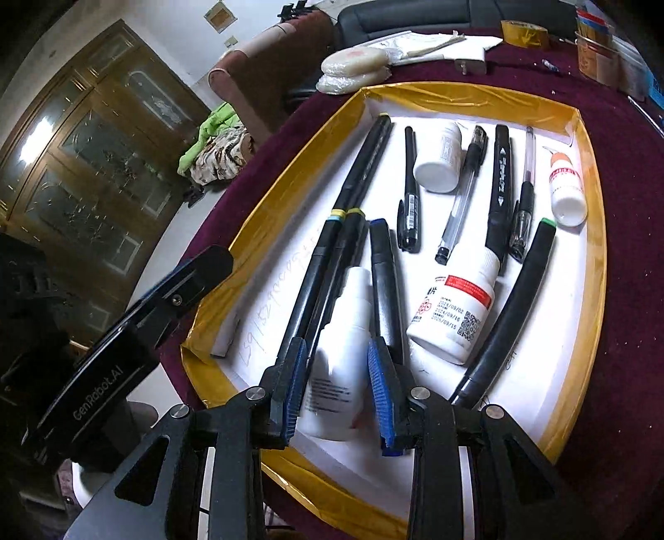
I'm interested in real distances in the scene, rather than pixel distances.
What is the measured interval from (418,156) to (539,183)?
0.10 meters

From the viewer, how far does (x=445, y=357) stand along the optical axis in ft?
0.37

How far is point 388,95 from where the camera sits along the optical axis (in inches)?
8.26

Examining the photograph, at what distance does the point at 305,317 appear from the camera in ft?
0.52

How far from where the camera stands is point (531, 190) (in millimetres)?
128

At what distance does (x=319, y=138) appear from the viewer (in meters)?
0.21

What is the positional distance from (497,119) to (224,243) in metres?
0.30

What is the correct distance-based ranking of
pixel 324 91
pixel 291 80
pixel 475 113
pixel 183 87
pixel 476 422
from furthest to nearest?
1. pixel 183 87
2. pixel 291 80
3. pixel 324 91
4. pixel 475 113
5. pixel 476 422

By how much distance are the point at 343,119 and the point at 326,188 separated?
0.259 feet

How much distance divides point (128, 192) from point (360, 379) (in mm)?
3001

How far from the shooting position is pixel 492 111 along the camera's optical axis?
0.527 ft

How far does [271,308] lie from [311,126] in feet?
0.84

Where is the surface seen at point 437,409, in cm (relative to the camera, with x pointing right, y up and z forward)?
(3.3, -4.0, 6.8)

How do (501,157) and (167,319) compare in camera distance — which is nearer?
(167,319)

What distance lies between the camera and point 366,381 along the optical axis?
117mm

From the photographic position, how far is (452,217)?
151 mm

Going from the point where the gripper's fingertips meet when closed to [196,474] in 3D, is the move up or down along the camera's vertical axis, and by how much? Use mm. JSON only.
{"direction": "down", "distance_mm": 20}

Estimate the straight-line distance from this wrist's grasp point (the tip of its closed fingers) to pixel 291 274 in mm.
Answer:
85

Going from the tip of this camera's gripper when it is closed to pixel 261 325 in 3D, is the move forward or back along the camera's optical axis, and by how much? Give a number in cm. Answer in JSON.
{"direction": "forward", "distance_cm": 5.8}

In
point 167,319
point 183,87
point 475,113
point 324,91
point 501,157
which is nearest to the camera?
point 167,319

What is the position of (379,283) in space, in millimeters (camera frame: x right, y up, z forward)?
(26, -1, 146)

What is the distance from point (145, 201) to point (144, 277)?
834 mm

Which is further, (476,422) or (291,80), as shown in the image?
(291,80)

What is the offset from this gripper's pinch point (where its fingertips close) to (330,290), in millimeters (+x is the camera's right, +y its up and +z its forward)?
(-3, 31, 31)

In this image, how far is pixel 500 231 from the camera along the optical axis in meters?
0.12

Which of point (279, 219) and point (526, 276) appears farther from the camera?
point (279, 219)

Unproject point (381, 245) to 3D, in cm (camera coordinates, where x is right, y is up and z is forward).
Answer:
(3.0, 2.3, 15.7)
